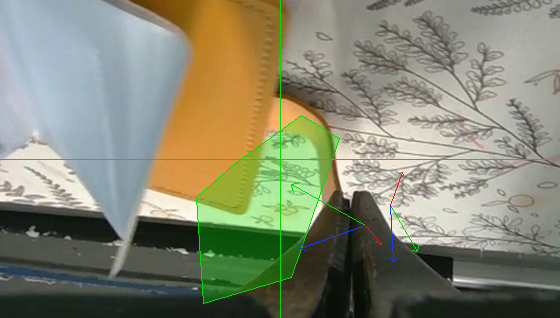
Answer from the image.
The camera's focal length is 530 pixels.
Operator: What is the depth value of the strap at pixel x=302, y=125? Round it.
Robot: Approximately 17 cm
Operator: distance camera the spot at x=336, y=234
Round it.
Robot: Approximately 11 cm
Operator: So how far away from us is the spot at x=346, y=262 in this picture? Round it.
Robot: Approximately 10 cm
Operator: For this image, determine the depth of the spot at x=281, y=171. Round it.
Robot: Approximately 20 cm
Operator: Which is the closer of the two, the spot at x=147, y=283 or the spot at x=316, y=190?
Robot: The spot at x=316, y=190
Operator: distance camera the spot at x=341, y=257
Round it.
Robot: Approximately 10 cm
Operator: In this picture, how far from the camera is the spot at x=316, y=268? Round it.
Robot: Approximately 9 cm
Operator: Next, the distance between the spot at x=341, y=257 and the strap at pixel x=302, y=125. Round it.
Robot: Approximately 8 cm
